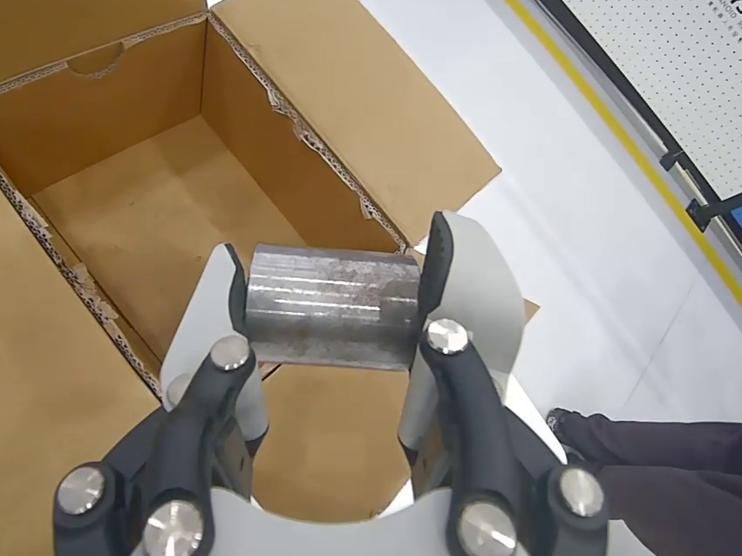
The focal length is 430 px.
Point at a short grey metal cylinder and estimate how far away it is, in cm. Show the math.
Pixel: (330, 316)
Edge pixels: (325, 366), (332, 249)
Apparent span = sqrt((332 - 325)^2 + (366 - 249)^2) = 117 px
Physical span ≈ 3.3 cm
Depth = focal length * physical span / apparent span = 430 * 3.3 / 117 = 12.1 cm
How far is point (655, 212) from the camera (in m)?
1.846
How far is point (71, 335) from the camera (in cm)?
26.4
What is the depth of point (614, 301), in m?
1.554
